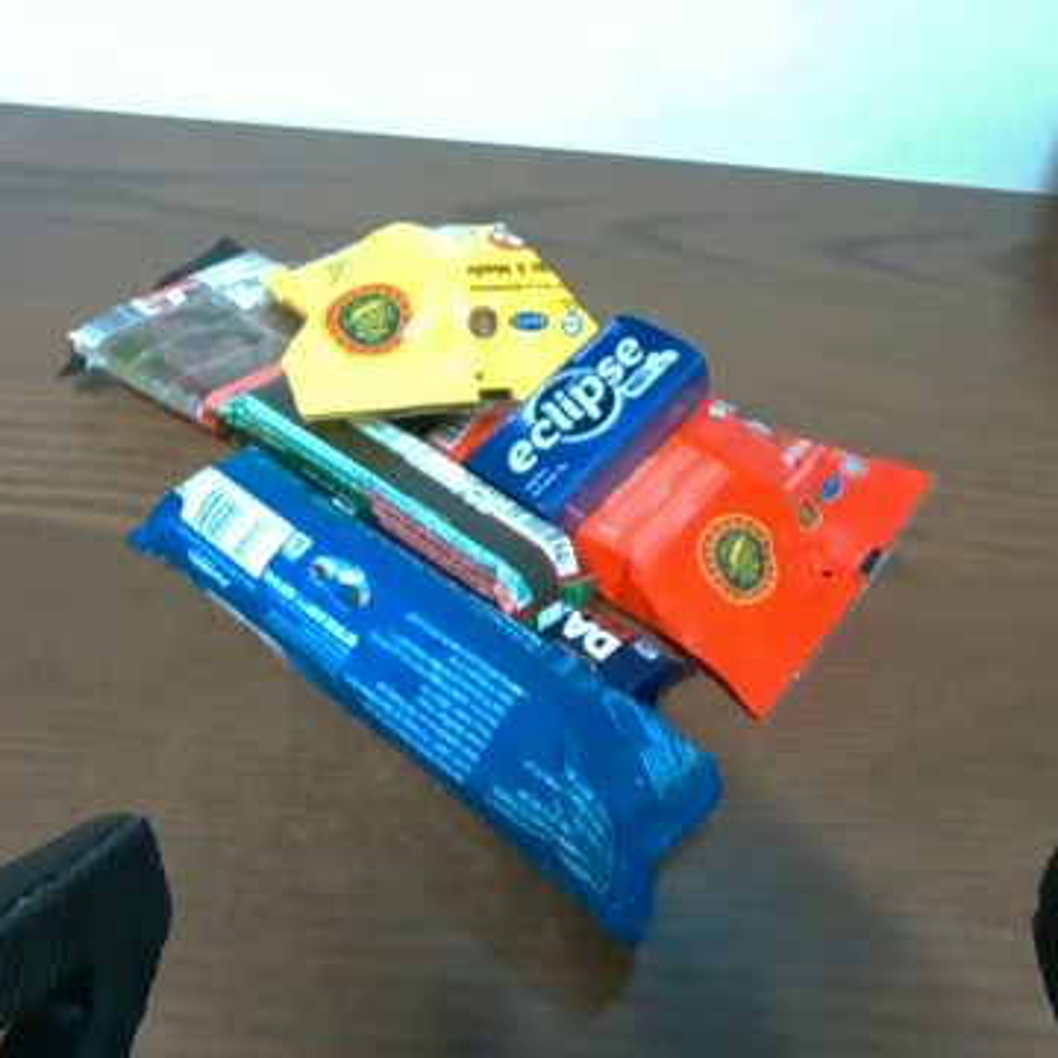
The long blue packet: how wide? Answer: Around 4.1 centimetres, I'd say.
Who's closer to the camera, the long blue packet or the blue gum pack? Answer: The long blue packet.
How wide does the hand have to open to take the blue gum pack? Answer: It's about 3.9 centimetres across.
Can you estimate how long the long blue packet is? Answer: It comes to about 16.5 centimetres.
